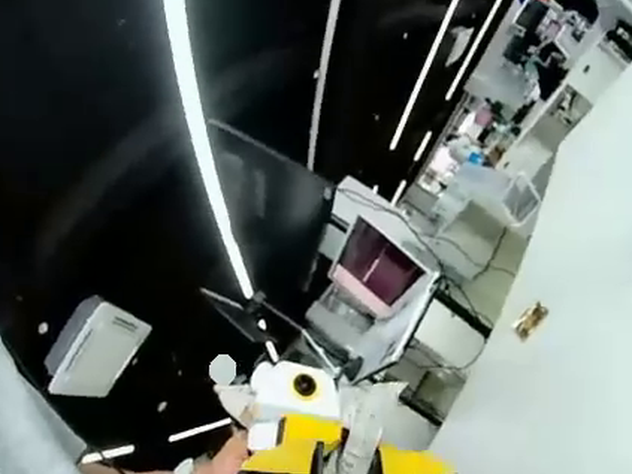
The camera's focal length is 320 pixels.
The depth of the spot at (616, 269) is 25.0 cm.
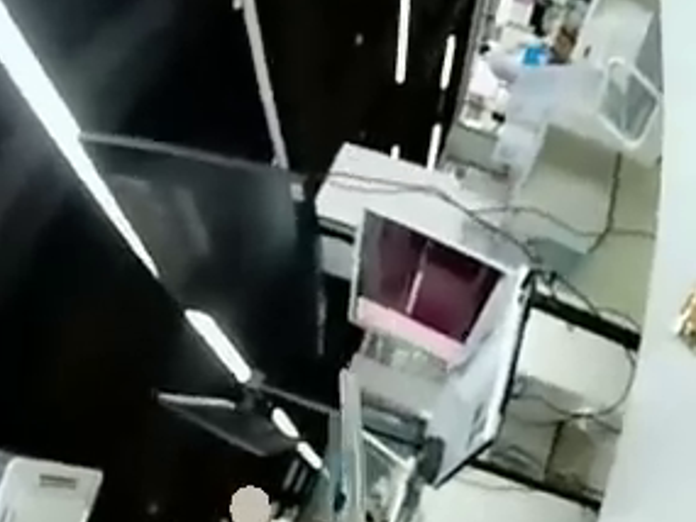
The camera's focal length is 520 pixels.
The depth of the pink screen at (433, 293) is 80.1 cm.
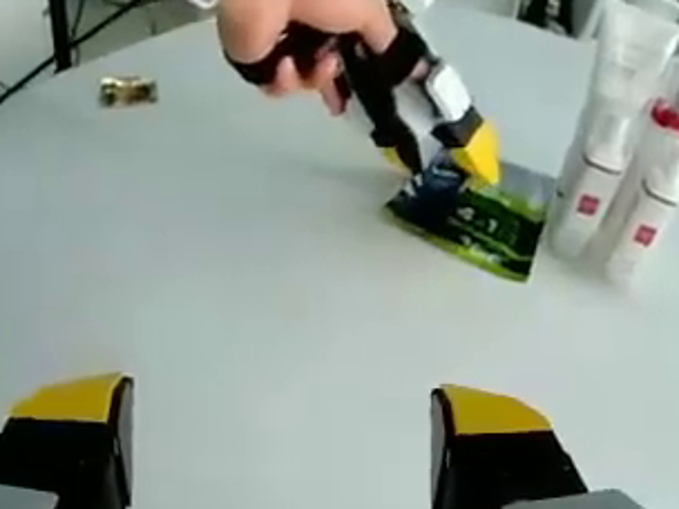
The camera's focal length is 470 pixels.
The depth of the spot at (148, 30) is 258.9 cm.
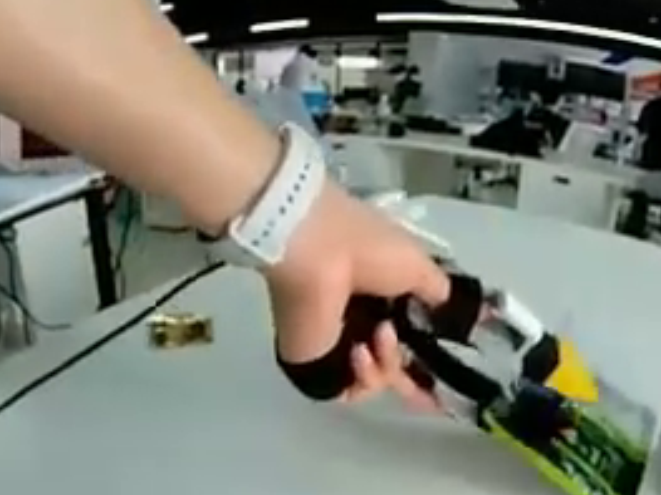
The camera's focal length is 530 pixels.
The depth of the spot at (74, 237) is 182.0 cm.
